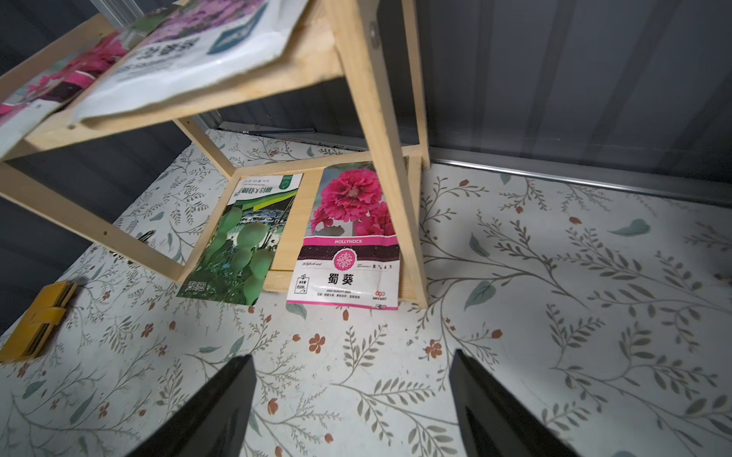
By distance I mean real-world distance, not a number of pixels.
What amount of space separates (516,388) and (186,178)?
1.900 feet

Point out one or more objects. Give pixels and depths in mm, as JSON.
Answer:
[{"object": "pink hollyhock bag", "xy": [349, 245], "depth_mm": 270}]

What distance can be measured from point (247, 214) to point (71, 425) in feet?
0.94

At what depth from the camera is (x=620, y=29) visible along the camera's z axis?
0.20 m

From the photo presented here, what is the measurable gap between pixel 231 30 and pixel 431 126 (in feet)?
1.02

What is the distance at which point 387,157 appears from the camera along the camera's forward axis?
103 millimetres

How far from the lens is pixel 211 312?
1.018 feet

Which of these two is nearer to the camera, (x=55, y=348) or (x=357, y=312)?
(x=357, y=312)

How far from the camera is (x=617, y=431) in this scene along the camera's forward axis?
15.9cm

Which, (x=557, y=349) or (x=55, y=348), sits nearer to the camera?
(x=557, y=349)

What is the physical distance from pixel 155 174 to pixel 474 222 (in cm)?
66.5

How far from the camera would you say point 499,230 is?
0.828 ft

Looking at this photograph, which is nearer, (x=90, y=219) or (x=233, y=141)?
(x=90, y=219)

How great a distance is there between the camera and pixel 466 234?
10.29 inches

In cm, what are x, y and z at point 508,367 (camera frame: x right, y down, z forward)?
(11.5, 10.0, 19.1)

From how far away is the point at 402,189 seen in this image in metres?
0.12

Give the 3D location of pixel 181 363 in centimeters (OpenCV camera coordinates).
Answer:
(-19.2, 14.5, 28.4)

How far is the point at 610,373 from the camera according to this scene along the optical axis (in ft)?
0.57
